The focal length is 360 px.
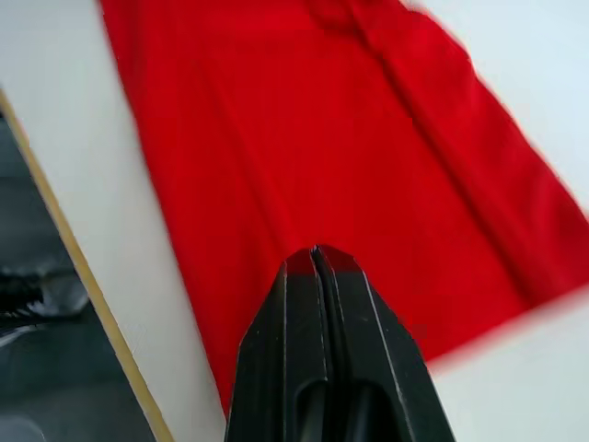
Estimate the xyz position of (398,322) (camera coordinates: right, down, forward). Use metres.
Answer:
(0.019, 0.019, 0.065)

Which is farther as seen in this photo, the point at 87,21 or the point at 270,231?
the point at 87,21

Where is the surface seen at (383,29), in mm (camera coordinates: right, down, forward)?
(59, -126, 238)

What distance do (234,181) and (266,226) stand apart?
0.031 meters

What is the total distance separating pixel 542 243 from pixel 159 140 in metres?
0.205

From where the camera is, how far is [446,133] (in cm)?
20.3

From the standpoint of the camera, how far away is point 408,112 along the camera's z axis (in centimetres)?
21.2

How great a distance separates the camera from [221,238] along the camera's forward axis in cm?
17.3

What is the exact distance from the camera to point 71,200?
7.37 inches

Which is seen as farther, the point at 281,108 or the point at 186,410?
the point at 281,108

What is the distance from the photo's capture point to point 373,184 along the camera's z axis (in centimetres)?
19.0

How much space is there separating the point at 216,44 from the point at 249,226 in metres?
0.130

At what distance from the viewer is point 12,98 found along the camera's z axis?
0.705 feet

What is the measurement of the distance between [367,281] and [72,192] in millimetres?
179

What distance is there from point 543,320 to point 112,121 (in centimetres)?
24.7

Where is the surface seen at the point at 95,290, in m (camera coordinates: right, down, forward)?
(-0.093, 0.034, 0.166)

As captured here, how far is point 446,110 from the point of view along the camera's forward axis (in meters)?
0.211

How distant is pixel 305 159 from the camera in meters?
0.195

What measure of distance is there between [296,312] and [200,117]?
166 millimetres

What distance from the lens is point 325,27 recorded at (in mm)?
240
